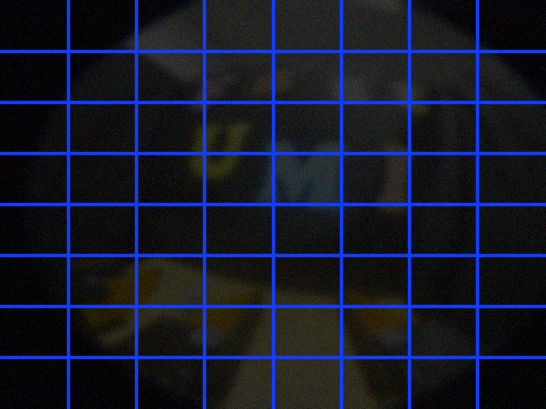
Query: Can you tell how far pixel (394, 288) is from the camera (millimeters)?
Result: Somewhere near 612 millimetres.
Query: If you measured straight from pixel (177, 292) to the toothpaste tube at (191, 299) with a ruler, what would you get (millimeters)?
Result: About 281 millimetres.
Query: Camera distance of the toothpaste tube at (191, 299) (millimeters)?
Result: I'd estimate 338 millimetres.
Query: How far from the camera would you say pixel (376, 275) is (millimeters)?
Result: Estimated at 645 millimetres.
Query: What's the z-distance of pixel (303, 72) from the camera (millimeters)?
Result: That's 842 millimetres.
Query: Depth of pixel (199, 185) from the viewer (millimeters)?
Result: 905 millimetres.
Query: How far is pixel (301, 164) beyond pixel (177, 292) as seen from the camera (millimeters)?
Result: That's about 242 millimetres.
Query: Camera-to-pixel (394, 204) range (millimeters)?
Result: 628 millimetres.
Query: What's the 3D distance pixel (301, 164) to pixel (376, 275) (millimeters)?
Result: My estimate is 646 millimetres.
